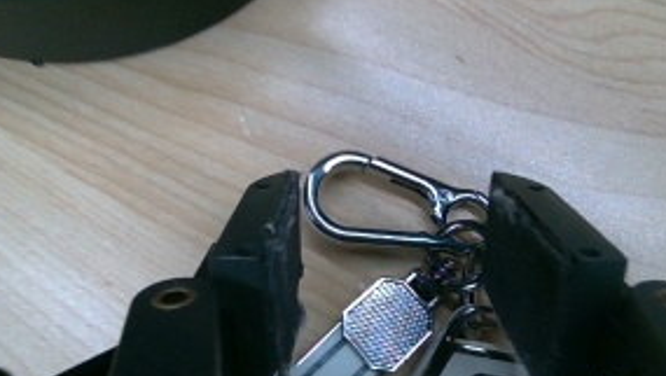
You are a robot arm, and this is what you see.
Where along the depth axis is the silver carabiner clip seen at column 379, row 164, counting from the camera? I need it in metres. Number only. 0.123
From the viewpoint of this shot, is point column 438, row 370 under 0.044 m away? Nope.
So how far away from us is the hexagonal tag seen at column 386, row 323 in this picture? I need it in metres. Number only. 0.107
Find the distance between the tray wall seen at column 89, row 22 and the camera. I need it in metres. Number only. 0.116
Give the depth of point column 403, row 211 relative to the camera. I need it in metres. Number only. 0.121
